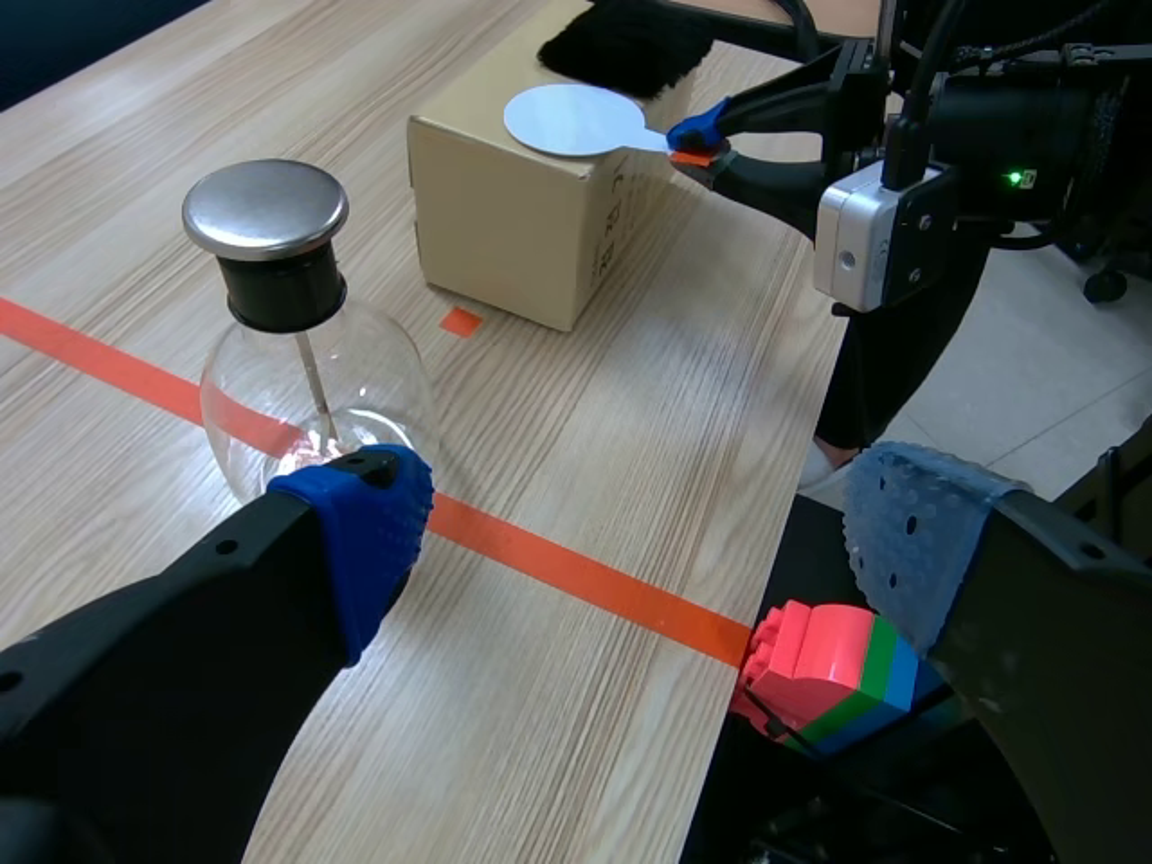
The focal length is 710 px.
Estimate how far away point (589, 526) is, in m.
0.338
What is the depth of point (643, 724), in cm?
28.6
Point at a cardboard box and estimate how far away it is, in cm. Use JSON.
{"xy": [526, 229], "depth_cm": 35.9}
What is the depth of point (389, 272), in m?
0.429
